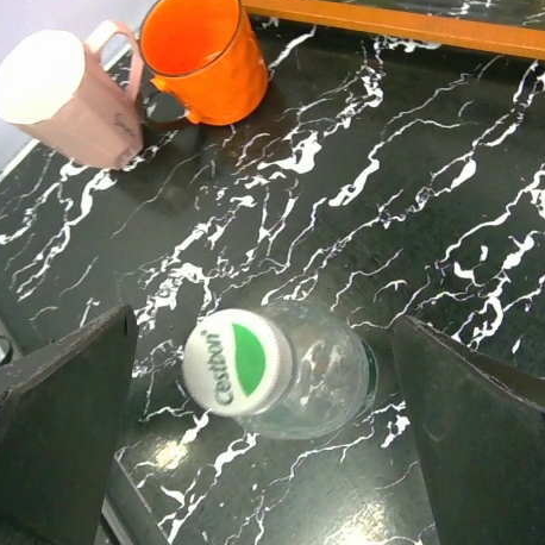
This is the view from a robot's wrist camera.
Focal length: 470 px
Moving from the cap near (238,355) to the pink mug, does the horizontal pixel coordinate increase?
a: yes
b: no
b: no
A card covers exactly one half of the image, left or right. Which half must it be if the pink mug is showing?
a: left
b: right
b: right
